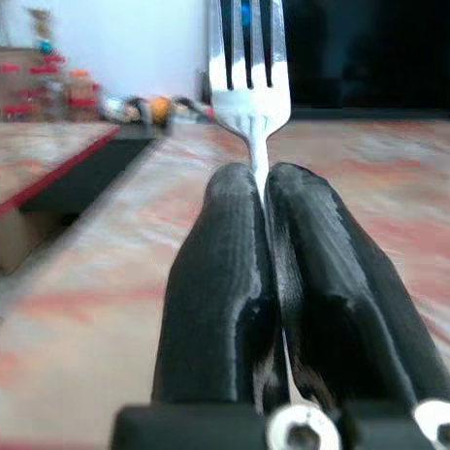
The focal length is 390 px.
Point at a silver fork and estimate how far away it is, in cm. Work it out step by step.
Location: (255, 111)
Endpoints: (211, 96), (289, 90)
Size in pixels = √((289 − 211)² + (96 − 90)²) = 78 px
True size ≈ 2.4 cm
Distance from the camera = focal length × true size / size in pixels = 390 × 2.4 / 78 = 12.0 cm
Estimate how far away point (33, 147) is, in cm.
89.1
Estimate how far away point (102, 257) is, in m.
0.388
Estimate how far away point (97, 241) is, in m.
0.421
